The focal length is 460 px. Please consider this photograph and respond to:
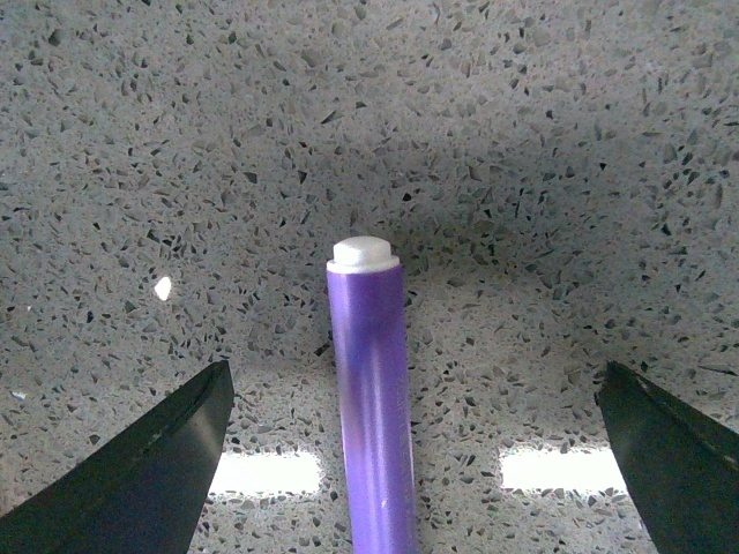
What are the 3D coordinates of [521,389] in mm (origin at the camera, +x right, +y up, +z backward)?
(35, -24, -106)

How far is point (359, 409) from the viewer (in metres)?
0.099

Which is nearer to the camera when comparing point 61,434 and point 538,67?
point 538,67

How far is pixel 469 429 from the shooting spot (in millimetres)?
109

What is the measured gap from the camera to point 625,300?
100 mm

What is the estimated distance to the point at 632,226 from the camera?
9.8 centimetres

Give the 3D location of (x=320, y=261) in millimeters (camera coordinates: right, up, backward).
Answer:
(-11, 5, -104)

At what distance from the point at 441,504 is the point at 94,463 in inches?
3.09

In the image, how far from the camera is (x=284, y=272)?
0.105m

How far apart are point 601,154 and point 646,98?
0.045ft

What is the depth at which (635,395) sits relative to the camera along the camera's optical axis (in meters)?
0.097

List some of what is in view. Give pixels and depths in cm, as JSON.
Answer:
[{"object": "purple barrel", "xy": [372, 404], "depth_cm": 9.9}]

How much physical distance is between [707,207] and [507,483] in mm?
76

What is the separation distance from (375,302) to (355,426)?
29mm

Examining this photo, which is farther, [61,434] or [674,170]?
[61,434]

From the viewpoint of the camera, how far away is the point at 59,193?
0.106 m

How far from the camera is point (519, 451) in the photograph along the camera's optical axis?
0.109 m
